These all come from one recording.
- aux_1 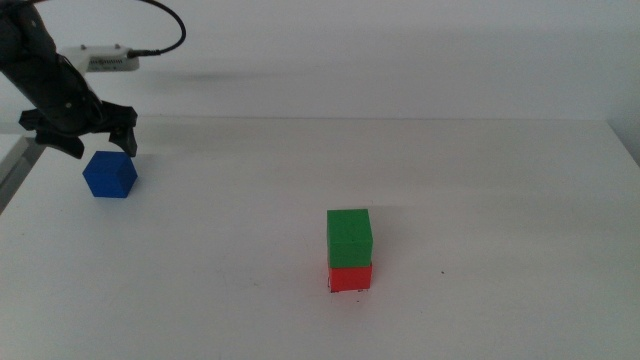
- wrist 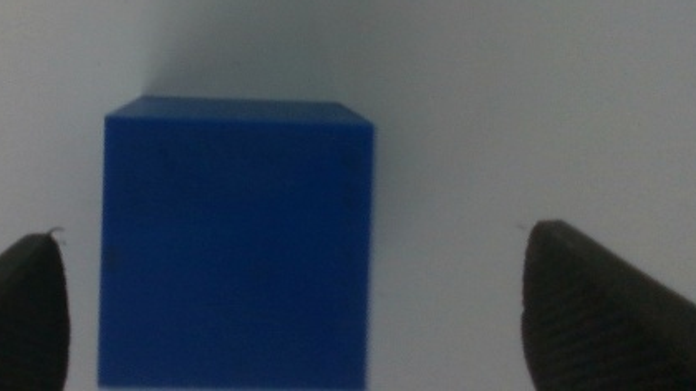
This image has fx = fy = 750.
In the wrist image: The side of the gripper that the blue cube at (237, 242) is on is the left.
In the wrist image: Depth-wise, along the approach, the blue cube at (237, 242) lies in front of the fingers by 0.026 metres.
